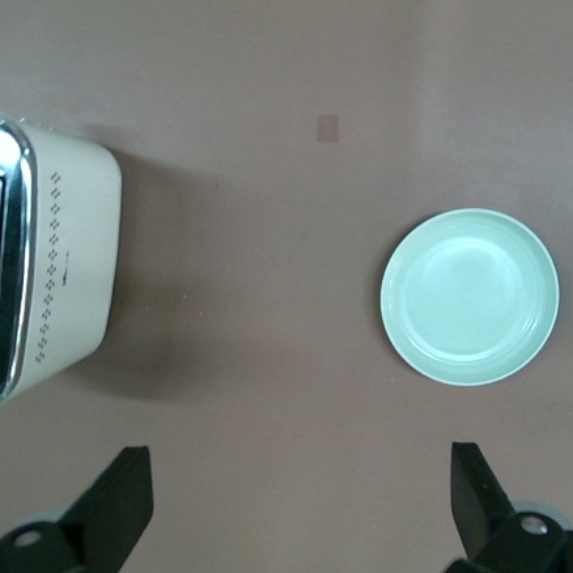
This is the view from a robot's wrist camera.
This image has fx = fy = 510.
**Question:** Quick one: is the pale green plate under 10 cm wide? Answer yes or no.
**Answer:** no

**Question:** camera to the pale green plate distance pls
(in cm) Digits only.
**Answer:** 57.6

